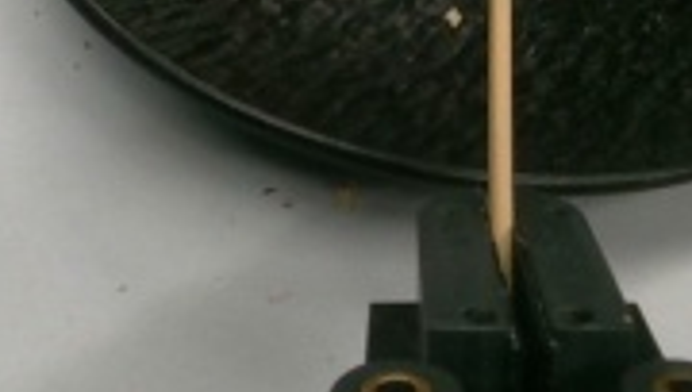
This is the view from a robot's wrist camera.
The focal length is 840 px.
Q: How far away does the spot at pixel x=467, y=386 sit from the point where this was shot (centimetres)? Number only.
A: 7.7
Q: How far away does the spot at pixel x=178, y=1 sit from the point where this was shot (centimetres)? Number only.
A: 16.3
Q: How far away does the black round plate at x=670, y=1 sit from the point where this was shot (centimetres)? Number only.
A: 18.8
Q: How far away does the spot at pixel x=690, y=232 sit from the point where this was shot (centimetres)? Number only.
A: 16.3
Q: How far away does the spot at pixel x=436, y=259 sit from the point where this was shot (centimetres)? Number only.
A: 8.8
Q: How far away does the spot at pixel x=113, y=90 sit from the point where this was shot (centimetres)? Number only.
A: 17.3
